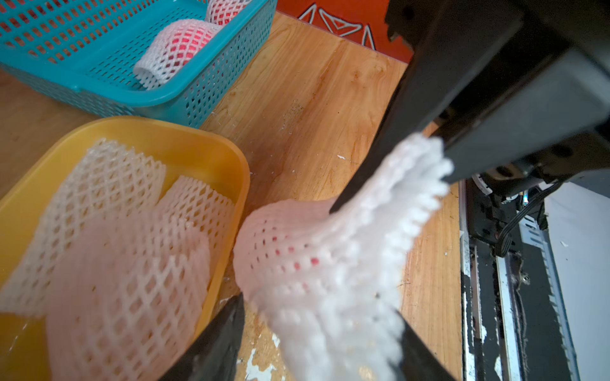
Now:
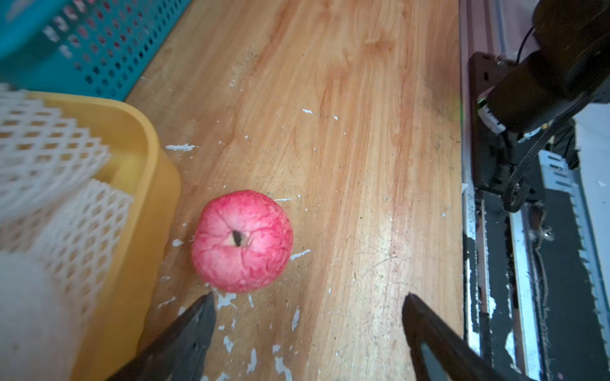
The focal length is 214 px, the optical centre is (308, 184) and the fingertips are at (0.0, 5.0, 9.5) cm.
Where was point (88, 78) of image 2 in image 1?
[188, 112]
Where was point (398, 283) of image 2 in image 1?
[411, 305]
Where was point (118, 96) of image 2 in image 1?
[197, 125]
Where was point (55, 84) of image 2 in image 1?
[173, 117]
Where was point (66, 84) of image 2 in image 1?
[178, 117]
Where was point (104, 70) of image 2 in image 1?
[197, 107]
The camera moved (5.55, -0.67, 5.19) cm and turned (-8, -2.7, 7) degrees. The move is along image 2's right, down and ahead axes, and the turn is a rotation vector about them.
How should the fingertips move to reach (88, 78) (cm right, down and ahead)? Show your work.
In image 1: (188, 112)
Lens distortion: small
Corrected for the turn = (188, 112) rotated by (8, 2.7, -7) degrees = (185, 95)
Shift in x = 185 - 88 = 97 px
Pixels from centre = 185 - 308 = -123 px
Depth = (focal length · move right - pixels from centre · move ahead) / shift = (214 · 5.55 - (-123) · 5.19) / 97 = (1187.7 - (-638.37)) / 97 = 1826.07 / 97 = 18.8 cm
Right of the camera ≈ -19.5 cm
Down from the camera ≈ -8.8 cm
Offset = (right, down, depth) - fingertips = (-19.5, -8.8, 18.8) - (0.0, 5.0, 9.5) = (-19.5, -13.8, 9.3) cm
Between the fingers? no
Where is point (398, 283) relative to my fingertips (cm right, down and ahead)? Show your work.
In image 1: (411, 305)
Lens distortion: small
Corrected for the turn = (411, 305) rotated by (8, 2.7, -7) degrees = (429, 258)
Shift in x = 429 - 398 = 31 px
Pixels from centre = 429 - 308 = 121 px
Depth = (focal length · move right - pixels from centre · move ahead) / shift = (214 · 5.55 - 121 · 5.19) / 31 = (1187.7 - 627.99) / 31 = 559.71 / 31 = 18.1 cm
Right of the camera ≈ 7.6 cm
Down from the camera ≈ 7.8 cm
Offset = (right, down, depth) - fingertips = (7.6, 7.8, 18.1) - (0.0, 5.0, 9.5) = (7.6, 2.8, 8.6) cm
Between the fingers? no
